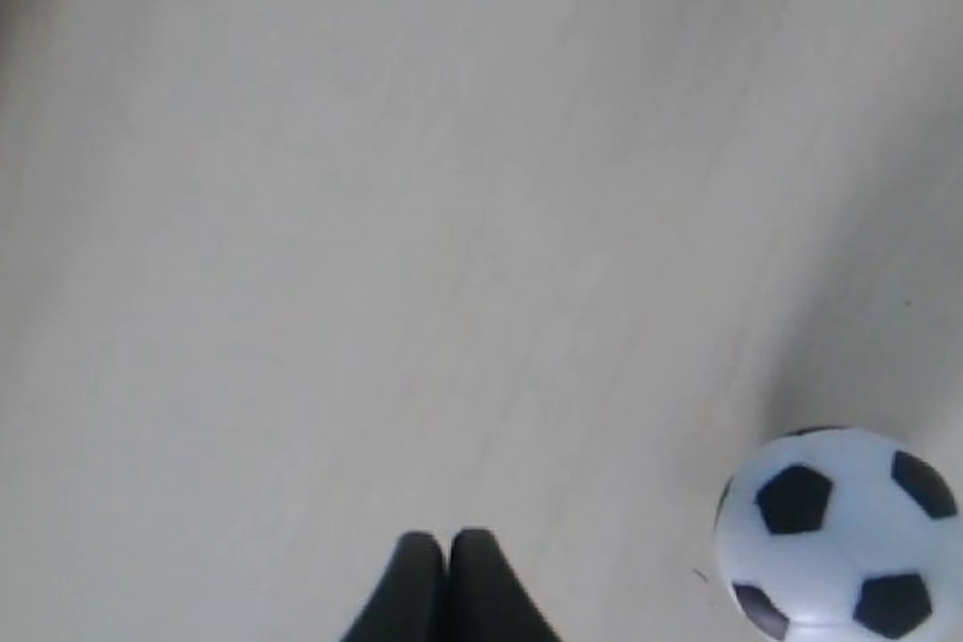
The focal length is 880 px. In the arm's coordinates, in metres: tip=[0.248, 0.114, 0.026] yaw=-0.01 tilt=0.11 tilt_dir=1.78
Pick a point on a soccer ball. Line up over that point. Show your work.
Soccer ball: at (846, 559)
Where the gripper would land: (453, 492)
Offset right in the picture: about 0.053 m
Offset up in the picture: about 0.008 m, after correcting for the viewing angle (in raw pixels, the point is below the landing spot)
Picture right, in the arm's axes = (cos(yaw), sin(yaw)) = (cos(-0.01), sin(-0.01)) = (1.000, -0.010)
Picture up, in the arm's axes = (-sin(yaw), cos(yaw)) = (0.010, 1.000)
Move = offset right * picture right + offset up * picture up = 0.053 * (1.000, -0.010) + 0.008 * (0.010, 1.000) = (0.053, 0.007) m
Goal = tip + move = (0.248, 0.114) + (0.053, 0.007) = (0.301, 0.121) m
Distance to move = sqrt(0.053^2 + 0.007^2) = 0.053 m
Lined up before moving (within 0.02 m)? 0.053 >= 0.02, so no
